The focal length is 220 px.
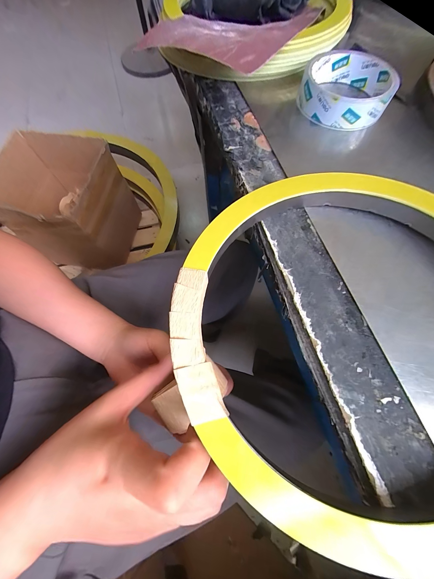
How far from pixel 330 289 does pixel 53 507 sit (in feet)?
0.727

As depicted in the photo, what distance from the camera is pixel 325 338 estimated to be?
14.8cm

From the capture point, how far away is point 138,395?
16.8cm

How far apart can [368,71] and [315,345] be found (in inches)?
11.80

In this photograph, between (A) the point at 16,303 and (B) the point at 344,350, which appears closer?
(B) the point at 344,350

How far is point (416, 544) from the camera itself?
0.097 metres

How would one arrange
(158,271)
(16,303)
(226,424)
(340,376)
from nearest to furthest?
(226,424), (340,376), (16,303), (158,271)

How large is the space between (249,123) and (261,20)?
0.507 ft

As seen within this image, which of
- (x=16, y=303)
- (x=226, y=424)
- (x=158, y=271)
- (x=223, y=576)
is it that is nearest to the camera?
(x=226, y=424)

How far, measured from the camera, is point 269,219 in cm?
18.5

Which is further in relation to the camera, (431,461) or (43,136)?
(43,136)

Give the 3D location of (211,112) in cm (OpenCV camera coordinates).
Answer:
(-0.6, -19.0, 23.9)

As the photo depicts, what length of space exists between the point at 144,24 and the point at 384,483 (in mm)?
2258

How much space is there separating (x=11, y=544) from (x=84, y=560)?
22.7cm

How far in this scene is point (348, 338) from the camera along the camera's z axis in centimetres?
14.8

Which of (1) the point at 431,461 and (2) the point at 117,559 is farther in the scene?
(2) the point at 117,559

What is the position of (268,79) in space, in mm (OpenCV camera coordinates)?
(58, -235, 250)

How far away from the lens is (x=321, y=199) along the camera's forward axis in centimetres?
18.1

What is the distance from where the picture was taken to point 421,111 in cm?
23.0

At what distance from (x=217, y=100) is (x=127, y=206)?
734 millimetres

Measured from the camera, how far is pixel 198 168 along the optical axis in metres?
1.127

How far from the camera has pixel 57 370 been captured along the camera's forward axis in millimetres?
251

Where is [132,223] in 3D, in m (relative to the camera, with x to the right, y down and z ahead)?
(-0.343, -0.269, 0.909)
